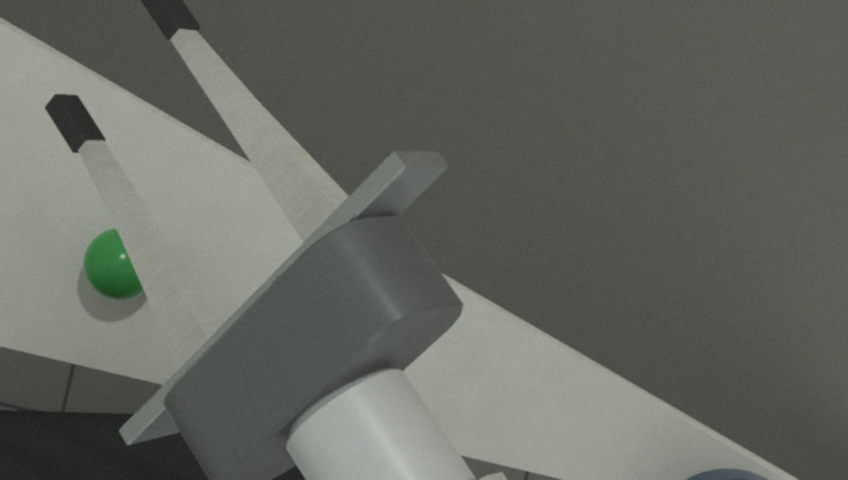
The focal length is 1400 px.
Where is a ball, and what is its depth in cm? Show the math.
Location: (111, 267)
Opposite edges: (94, 238), (121, 299)
Size in the image = sqrt((121 - 94)^2 + (299 - 238)^2) = 67 px
Actual size ≈ 3.6 cm
Distance from the camera = focal length * actual size / size in the image = 1400 * 3.6 / 67 = 75.2 cm
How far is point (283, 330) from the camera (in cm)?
38.6
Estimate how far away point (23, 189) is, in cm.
77.7
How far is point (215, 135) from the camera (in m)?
1.49
